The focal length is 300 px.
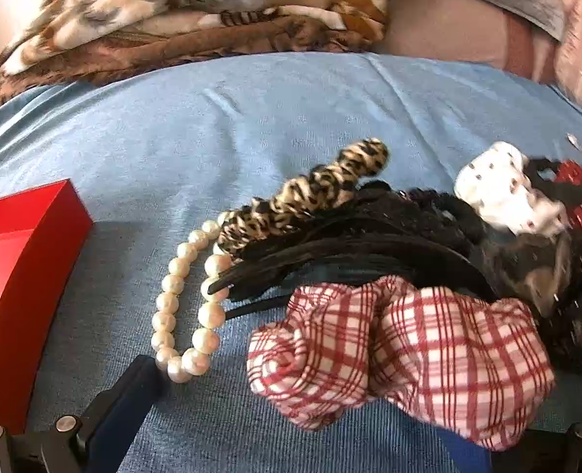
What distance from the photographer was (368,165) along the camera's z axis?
7.7 cm

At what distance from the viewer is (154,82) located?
0.322 m

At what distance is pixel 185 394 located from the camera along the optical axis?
0.095 m

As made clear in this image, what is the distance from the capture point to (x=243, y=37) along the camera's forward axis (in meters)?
0.365

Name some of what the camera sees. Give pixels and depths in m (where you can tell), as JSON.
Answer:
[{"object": "leopard clip", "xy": [305, 197], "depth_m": 0.073}, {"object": "pearl bracelet", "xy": [188, 304]}, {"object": "red plaid scrunchie", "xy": [403, 359], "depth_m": 0.060}]

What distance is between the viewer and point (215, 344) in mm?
92

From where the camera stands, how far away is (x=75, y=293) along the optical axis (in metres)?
0.126

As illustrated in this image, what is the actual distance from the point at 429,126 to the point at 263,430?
24.2 cm

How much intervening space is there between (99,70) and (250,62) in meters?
0.269

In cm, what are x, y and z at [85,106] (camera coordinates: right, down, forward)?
(-26.7, -18.1, 30.3)

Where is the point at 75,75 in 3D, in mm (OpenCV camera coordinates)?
(-365, -293, 363)

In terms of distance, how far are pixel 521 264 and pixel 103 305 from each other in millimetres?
178

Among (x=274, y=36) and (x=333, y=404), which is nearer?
(x=333, y=404)

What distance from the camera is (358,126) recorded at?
0.215m

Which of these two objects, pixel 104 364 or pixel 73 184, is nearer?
pixel 104 364

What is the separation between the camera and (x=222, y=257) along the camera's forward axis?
0.102 meters

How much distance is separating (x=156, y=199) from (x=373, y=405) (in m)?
0.158

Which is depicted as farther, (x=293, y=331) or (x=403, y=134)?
(x=403, y=134)
